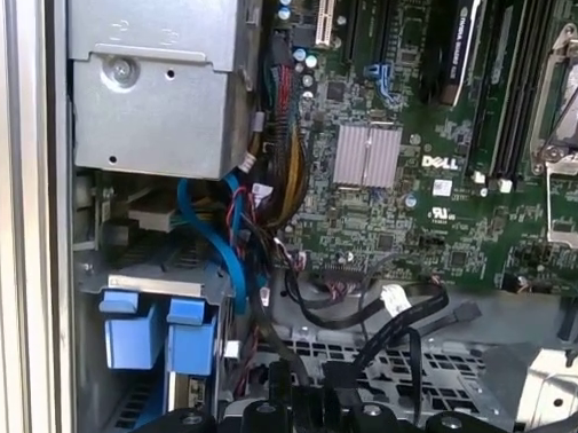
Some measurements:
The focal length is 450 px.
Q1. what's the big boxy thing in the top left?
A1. It's a bare metal housing, likely a drive bay enclosure.

Q2. Is point 38,46 nearer the camera than point 239,21 is? Yes or no?
A2. no

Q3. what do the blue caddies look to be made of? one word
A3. Plastic

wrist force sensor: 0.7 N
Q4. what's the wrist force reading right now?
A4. 0.7 N

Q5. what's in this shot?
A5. The inside of an opened desktop computer seen from above, with a circuit board, metal drive bays, blue drive caddies and loose cables, and part of the gripper along the bottom edge.

